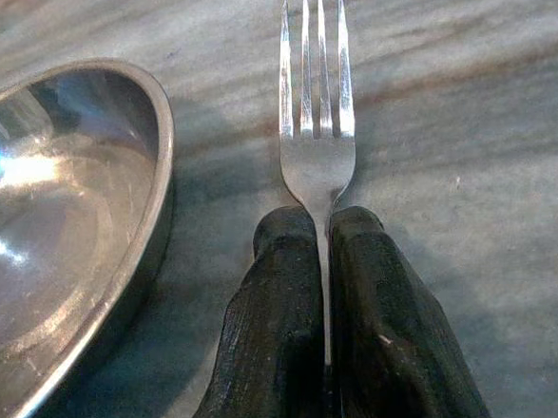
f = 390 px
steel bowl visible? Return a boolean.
True
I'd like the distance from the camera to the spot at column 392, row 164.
The z-distance from the camera to the spot at column 392, row 164 is 4.5 in.
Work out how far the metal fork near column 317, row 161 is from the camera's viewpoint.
The picture puts the metal fork near column 317, row 161 at a depth of 5.0 in.
